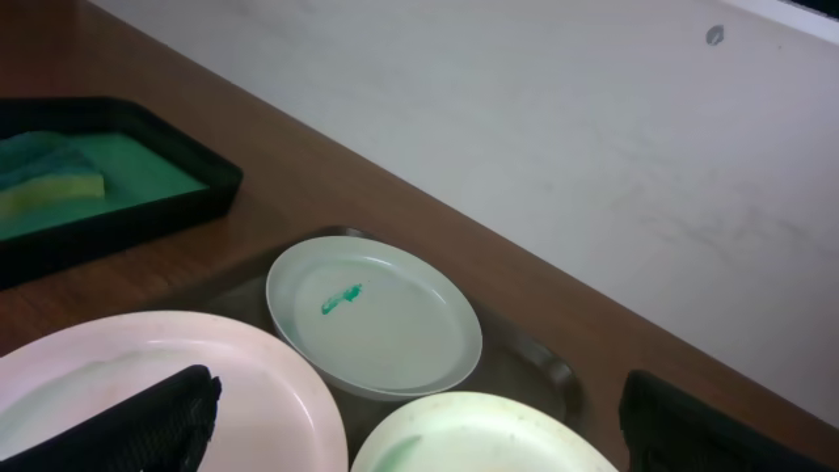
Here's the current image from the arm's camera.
Q: Would a gripper starting at the right edge of the image have less or more risk of hitting the green sponge than one at the left edge?
A: Less
Q: Is the dark tray at (39, 253) closer to the image's right edge than to its left edge?
A: No
